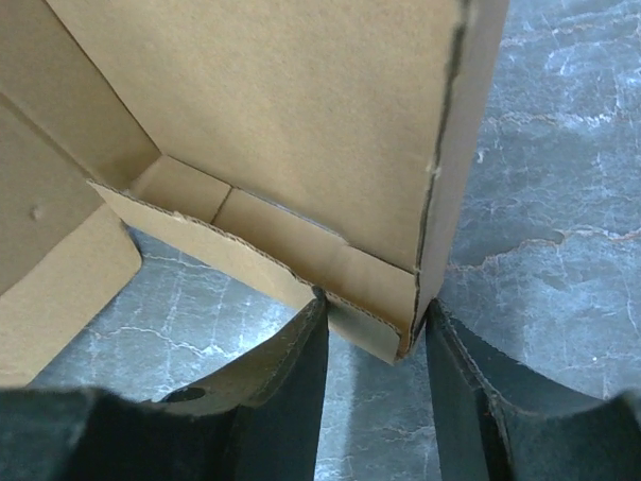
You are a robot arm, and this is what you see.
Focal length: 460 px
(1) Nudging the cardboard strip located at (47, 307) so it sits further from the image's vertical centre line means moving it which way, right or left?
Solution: left
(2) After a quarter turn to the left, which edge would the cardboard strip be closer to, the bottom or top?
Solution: bottom
